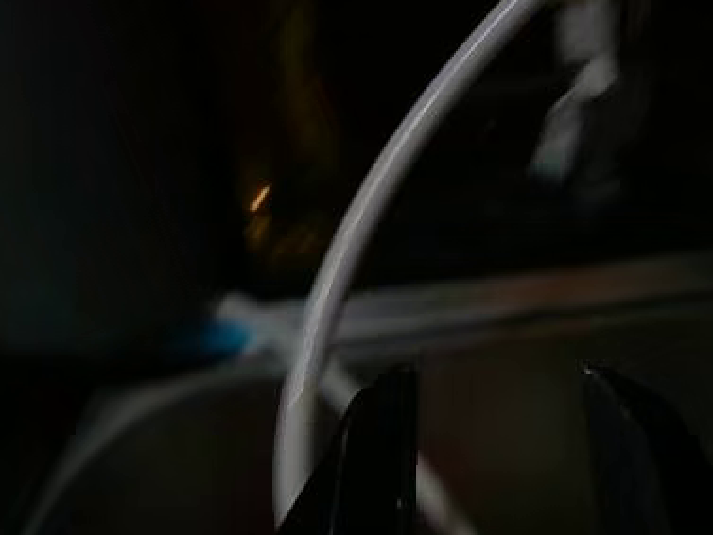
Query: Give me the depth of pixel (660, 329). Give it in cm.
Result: Depth: 35.0 cm.
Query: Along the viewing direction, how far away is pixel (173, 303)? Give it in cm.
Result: Somewhere near 34.3 cm.
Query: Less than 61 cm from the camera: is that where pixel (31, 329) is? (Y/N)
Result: Y.
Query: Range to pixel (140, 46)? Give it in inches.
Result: I'd estimate 11.8 in.
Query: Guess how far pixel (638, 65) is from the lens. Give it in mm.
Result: 325 mm.
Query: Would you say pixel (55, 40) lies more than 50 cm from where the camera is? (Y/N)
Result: N.
